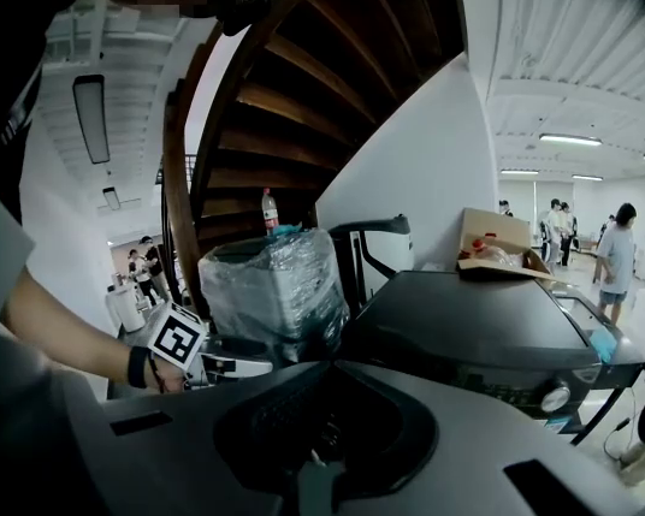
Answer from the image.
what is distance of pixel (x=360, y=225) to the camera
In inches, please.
49.0
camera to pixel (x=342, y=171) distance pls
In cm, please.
168.7
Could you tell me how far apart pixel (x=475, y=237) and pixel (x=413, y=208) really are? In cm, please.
56.5
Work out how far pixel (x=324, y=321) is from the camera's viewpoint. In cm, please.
79.3
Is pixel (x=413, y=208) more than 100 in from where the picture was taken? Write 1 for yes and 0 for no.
0
